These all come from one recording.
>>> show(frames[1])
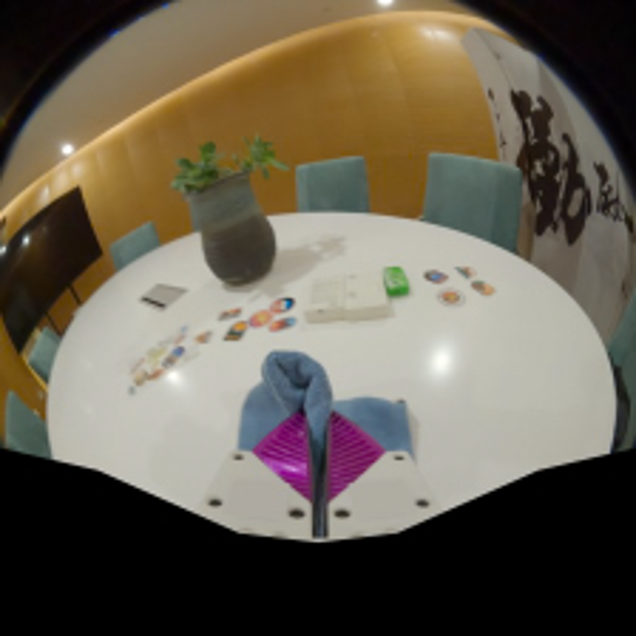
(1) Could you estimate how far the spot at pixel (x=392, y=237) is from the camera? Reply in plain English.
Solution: 69.7 cm from the camera.
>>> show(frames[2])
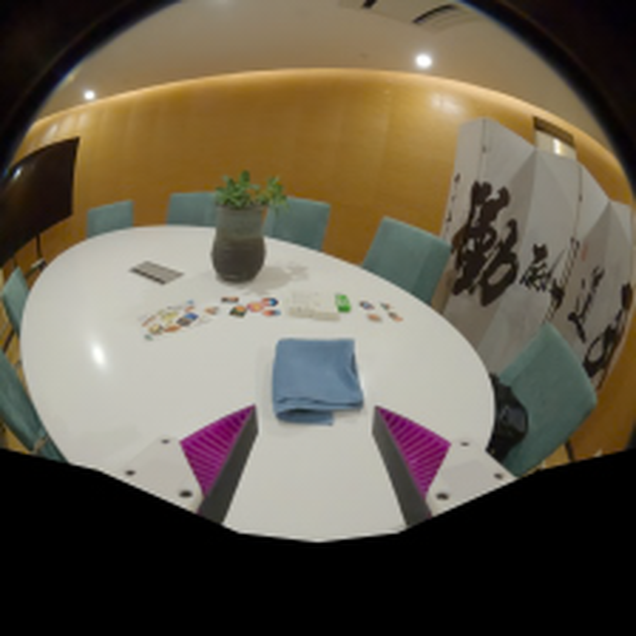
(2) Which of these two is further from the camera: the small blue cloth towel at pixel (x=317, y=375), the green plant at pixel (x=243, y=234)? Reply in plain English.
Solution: The green plant.
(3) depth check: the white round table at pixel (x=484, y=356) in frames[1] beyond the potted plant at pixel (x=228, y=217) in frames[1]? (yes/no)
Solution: No.
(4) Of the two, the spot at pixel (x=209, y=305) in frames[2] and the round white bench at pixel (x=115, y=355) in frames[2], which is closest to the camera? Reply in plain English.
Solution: The round white bench at pixel (x=115, y=355) in frames[2].
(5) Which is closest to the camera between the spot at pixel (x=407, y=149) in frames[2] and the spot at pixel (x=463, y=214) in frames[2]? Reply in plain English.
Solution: the spot at pixel (x=463, y=214) in frames[2]
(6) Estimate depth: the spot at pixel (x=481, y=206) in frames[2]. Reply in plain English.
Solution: Maybe 109.8 cm.
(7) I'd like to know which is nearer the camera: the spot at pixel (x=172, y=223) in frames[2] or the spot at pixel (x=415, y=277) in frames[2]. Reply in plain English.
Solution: The spot at pixel (x=415, y=277) in frames[2] is nearer the lens.
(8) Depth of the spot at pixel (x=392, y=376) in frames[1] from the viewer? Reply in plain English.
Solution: About 33.1 cm from the camera.
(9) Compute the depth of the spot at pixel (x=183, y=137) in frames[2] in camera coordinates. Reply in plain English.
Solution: Approximately 224.5 cm.
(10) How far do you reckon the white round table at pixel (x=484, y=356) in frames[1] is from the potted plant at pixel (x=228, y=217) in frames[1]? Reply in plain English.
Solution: I'd say 59.0 cm.
